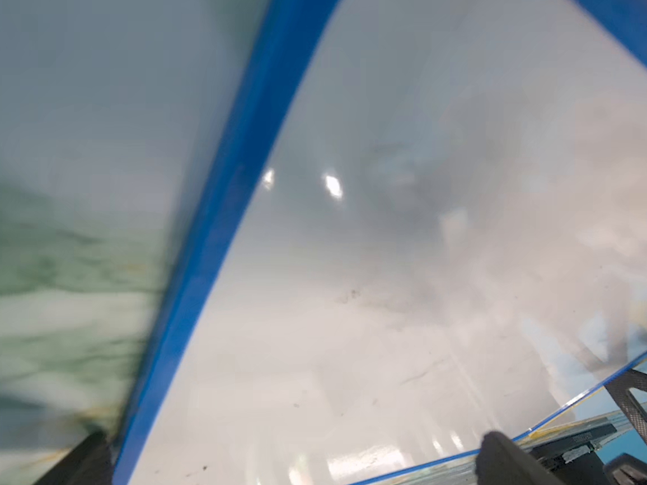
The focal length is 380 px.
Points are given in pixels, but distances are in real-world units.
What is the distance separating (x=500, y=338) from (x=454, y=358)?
0.061 feet

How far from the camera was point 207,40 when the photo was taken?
4.3cm

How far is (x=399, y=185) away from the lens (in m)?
0.071

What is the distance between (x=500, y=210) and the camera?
88mm

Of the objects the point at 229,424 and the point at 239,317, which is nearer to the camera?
the point at 239,317

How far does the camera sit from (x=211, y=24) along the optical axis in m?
0.042

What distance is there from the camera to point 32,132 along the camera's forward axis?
1.64 inches

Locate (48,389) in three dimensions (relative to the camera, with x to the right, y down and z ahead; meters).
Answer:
(-0.058, 0.029, 0.073)

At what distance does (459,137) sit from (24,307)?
3.10 inches

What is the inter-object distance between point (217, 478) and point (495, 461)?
0.317ft

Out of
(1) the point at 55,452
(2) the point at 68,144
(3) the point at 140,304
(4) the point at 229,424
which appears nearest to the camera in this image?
(2) the point at 68,144

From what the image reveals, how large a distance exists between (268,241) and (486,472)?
0.078 metres

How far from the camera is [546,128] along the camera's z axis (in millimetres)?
74

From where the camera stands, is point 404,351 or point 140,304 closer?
point 140,304

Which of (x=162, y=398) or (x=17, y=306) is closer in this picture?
(x=17, y=306)

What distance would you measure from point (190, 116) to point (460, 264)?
7.7cm

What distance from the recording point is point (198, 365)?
0.286ft

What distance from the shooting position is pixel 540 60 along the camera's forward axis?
63 millimetres

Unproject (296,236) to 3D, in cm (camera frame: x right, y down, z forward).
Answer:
(-0.5, -0.1, 7.1)

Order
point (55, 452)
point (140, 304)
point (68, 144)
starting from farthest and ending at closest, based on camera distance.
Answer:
point (55, 452), point (140, 304), point (68, 144)

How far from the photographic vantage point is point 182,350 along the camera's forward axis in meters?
0.081

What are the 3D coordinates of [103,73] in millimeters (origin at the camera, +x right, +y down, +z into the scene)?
(-26, -18, 41)

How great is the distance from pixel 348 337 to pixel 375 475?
16.2cm
